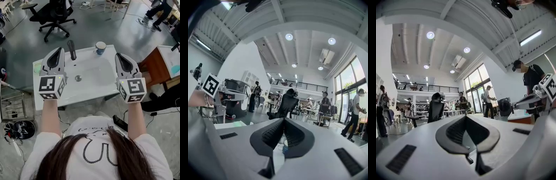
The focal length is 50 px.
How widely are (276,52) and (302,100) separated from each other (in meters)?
6.746

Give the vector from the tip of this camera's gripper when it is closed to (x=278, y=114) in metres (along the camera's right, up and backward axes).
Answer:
(-0.003, -0.467, -0.970)

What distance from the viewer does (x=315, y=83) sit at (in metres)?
5.555

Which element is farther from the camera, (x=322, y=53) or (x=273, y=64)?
(x=273, y=64)

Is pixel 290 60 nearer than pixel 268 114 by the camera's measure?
No

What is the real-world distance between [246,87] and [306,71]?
6880 mm

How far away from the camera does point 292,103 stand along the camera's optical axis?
1193 millimetres

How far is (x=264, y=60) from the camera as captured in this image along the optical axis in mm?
6989

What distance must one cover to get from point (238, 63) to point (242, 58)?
0.317 metres

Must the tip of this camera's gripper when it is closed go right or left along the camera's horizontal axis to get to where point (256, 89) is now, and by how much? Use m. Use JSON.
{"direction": "left", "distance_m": 0.999}

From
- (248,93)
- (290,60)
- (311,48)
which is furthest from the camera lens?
(290,60)

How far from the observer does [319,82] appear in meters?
5.437

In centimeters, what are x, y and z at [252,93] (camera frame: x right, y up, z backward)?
(-124.4, -17.2, -246.2)

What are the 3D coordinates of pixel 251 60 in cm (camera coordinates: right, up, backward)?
(-156.6, 169.0, -280.0)

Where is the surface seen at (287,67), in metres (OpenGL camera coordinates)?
(1.227, 3.124, -6.885)

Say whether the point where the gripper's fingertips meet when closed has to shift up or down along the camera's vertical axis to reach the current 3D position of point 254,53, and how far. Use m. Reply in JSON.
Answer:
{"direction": "up", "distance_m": 2.256}

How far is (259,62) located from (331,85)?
7.347 metres

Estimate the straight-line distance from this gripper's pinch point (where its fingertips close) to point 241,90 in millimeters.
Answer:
1709

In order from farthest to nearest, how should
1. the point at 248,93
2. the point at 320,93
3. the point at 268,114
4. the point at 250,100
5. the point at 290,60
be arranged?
the point at 290,60 → the point at 320,93 → the point at 250,100 → the point at 248,93 → the point at 268,114

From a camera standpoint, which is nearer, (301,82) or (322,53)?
(322,53)

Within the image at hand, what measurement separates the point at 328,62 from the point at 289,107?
592.4 cm

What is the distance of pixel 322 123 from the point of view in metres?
1.002

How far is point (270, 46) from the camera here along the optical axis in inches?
184.41

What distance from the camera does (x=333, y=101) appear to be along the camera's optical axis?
3551 millimetres

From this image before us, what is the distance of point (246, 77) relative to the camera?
2636 millimetres

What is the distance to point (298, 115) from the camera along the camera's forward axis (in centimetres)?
378.5

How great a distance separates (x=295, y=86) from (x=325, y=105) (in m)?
5.007
